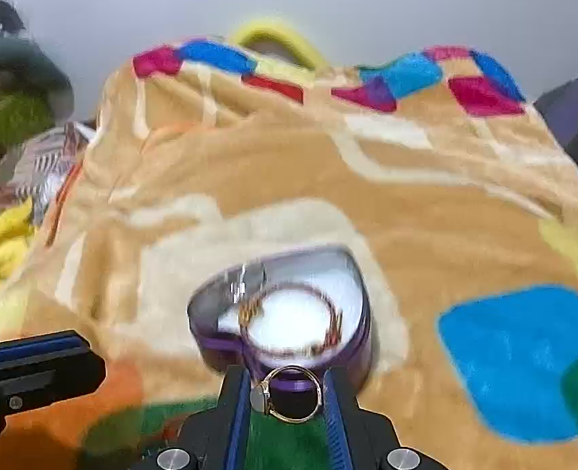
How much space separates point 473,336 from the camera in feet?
0.680

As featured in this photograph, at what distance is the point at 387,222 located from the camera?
30.1cm

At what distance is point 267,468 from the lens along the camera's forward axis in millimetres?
168

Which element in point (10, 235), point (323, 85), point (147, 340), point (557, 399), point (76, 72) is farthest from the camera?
point (76, 72)

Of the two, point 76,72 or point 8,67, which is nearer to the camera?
point 8,67

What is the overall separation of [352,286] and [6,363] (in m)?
0.174

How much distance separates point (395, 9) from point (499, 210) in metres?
1.233

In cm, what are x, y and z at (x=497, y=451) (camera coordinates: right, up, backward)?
(9.2, -9.2, -14.8)

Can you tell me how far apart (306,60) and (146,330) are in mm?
1325

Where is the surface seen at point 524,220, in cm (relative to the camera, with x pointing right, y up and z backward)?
(17.6, 1.4, -27.9)

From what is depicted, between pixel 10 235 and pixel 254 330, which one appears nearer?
pixel 254 330

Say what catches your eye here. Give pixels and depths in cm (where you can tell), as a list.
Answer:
- gold ring (289, 395)
- purple heart-shaped box (286, 314): 22.8 cm

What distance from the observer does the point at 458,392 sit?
181mm

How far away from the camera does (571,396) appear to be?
0.531 feet

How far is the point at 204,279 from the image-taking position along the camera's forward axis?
0.945ft

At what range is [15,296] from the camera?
258mm

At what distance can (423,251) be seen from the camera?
0.877 ft

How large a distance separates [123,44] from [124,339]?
1.582 meters
